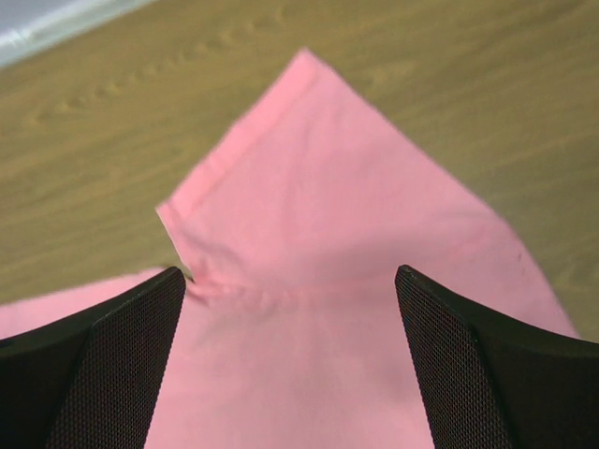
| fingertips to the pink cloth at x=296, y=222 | 11.8cm |
